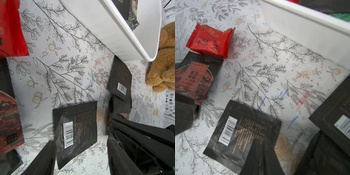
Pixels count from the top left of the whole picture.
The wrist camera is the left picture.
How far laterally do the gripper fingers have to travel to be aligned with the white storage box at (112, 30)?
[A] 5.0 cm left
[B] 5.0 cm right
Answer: B
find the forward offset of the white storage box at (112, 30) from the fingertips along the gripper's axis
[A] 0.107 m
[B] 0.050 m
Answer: A
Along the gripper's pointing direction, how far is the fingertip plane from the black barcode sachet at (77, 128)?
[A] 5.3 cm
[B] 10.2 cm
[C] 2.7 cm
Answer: A
